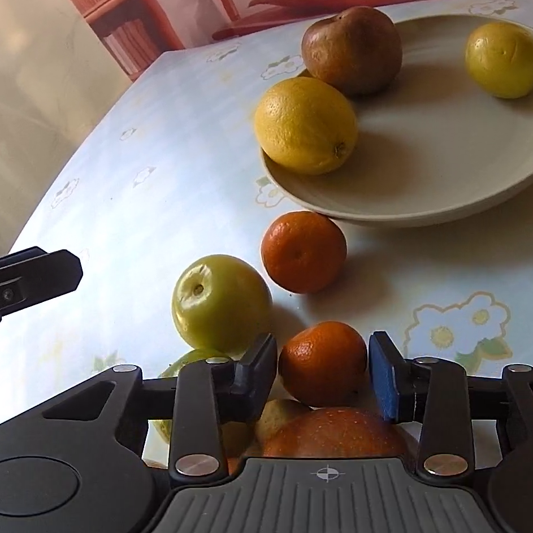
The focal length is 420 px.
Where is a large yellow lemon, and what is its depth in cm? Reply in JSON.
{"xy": [306, 124], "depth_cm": 21.2}
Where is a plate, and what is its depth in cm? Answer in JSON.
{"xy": [441, 152], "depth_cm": 22.6}
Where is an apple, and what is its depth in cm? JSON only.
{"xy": [352, 50], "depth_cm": 24.1}
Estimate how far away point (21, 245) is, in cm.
39.8
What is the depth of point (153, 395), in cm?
8.6
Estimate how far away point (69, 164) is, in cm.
46.6
